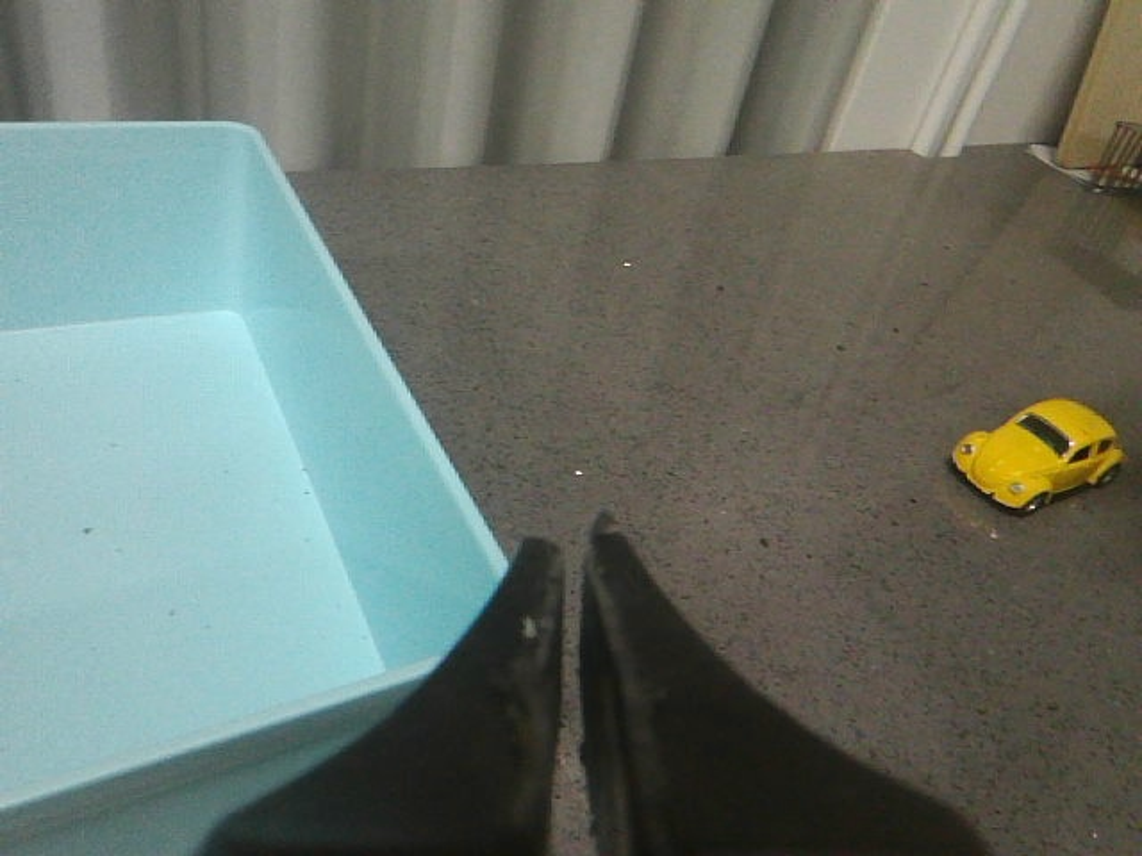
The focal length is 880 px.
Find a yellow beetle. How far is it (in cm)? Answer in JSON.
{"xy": [1057, 446], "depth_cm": 47.4}
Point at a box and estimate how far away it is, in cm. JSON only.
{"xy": [247, 548], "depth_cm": 32.7}
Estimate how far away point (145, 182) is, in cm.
38.3
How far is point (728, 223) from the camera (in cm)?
69.8
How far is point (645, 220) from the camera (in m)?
0.67
